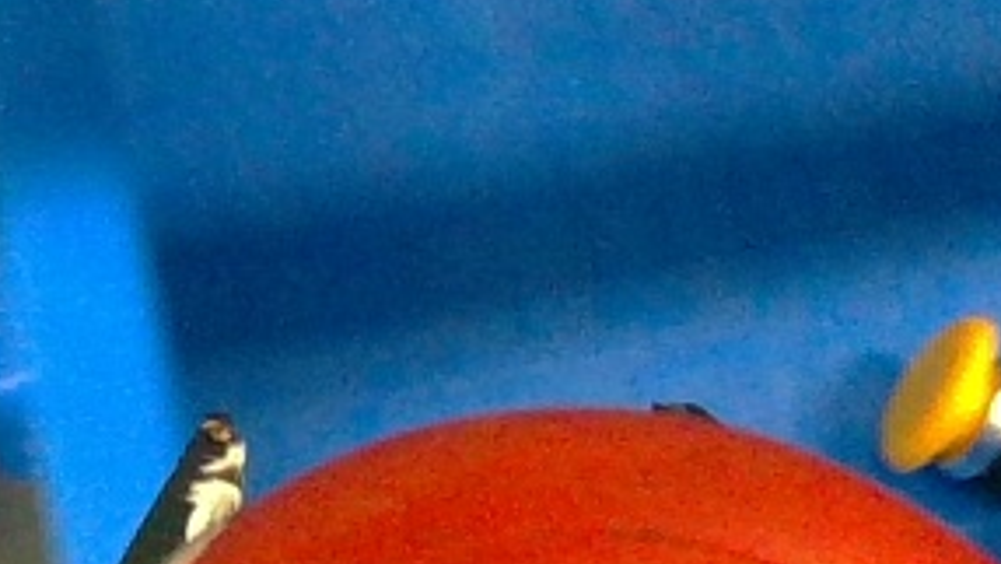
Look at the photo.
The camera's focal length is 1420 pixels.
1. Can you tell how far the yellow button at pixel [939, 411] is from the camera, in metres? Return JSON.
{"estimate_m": 0.307}
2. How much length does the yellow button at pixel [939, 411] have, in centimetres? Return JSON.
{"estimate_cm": 3.7}
